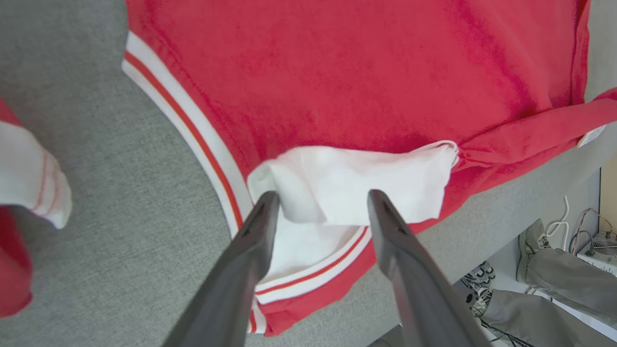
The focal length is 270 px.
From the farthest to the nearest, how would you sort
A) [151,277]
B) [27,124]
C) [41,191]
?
1. [151,277]
2. [27,124]
3. [41,191]

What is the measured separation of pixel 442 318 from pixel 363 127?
0.127 metres

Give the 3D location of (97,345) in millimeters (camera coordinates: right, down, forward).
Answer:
(-107, 88, 131)

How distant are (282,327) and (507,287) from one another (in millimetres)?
1061

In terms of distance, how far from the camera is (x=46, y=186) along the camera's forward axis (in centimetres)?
9.1

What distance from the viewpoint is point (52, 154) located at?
114 millimetres

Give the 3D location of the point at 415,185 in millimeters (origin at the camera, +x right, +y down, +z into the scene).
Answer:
(64, 7, 156)

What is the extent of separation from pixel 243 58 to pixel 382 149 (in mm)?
101

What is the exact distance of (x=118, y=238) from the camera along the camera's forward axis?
0.418 feet

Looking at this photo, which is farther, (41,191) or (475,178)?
(475,178)

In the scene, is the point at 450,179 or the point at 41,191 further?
the point at 450,179

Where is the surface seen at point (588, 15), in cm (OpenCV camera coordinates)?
(31.0, -17.6, 26.7)

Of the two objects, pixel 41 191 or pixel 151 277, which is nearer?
pixel 41 191

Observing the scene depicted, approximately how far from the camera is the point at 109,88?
11.9cm

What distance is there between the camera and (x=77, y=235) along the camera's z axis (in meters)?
0.121

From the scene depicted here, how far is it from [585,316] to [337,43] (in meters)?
1.078

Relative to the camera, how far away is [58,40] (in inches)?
4.35

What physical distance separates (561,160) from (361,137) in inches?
11.70

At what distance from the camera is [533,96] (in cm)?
22.5

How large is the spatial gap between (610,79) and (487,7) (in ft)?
1.065

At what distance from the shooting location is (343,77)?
160 millimetres

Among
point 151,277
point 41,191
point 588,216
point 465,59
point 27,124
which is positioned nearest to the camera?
point 41,191

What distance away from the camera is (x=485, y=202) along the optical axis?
24.2 cm
